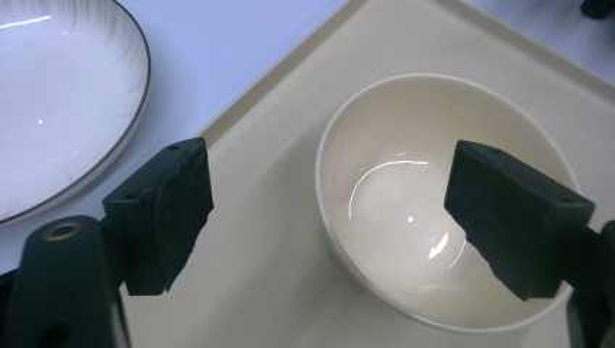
### i need the depth for the spot at column 89, row 77
Options: 17.3in | 6.0in | 8.5in | 12.1in
8.5in

### How far back from the lens is the spot at column 315, row 112?
Options: 8.8in | 2.2in | 3.5in | 5.6in
8.8in

### Find the depth of the spot at column 559, row 238.
Options: 9.2in | 2.8in | 6.2in | 4.2in
2.8in

### Please tell me the depth of the spot at column 376, row 313 as seen from the camera.
Options: 13.0in | 3.7in | 6.9in
6.9in

### what is distance between the spot at column 89, row 77 and the spot at column 559, row 238
Options: 10.5in | 6.2in
10.5in

